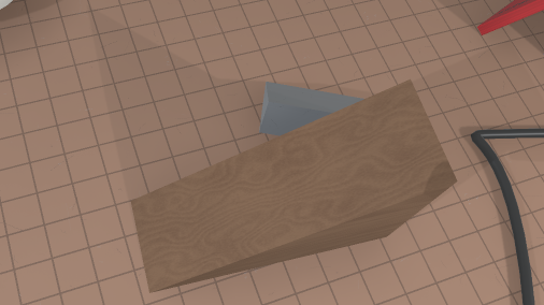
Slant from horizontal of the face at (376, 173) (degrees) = 30
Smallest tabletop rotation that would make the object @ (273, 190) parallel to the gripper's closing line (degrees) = 15
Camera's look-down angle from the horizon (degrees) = 61
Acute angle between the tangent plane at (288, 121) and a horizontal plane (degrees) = 90
